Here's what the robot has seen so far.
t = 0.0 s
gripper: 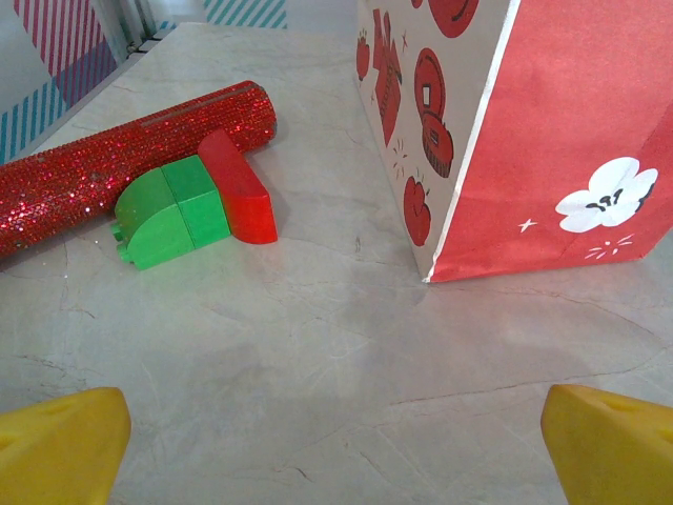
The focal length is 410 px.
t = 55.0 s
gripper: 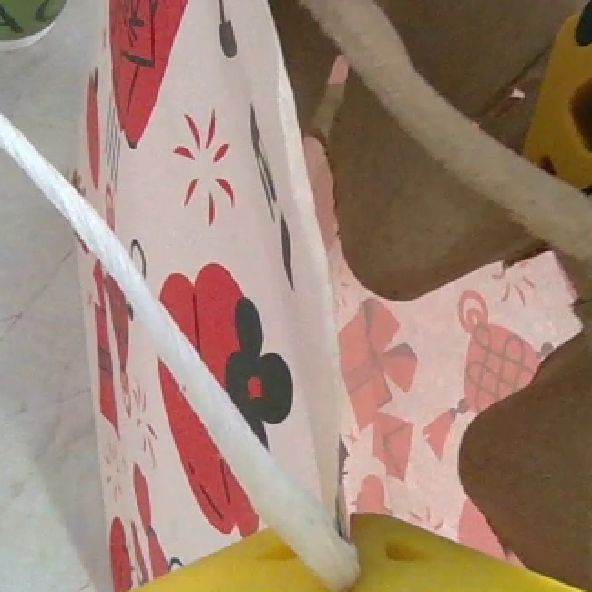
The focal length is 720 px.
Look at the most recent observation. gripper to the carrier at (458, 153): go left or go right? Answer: Right.
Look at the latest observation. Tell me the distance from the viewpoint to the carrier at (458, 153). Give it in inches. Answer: 3.3 inches.
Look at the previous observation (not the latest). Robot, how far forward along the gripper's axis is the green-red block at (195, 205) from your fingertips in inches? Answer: 4.5 inches.
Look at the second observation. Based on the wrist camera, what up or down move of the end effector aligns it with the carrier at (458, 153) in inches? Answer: Up 1.9 inches.
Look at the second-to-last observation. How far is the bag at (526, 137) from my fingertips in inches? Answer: 4.0 inches.
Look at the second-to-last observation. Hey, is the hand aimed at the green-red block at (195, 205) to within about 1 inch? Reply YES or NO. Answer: NO.
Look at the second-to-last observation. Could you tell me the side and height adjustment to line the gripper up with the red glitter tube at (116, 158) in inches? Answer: Left 4.2 inches and up 1.0 inches.
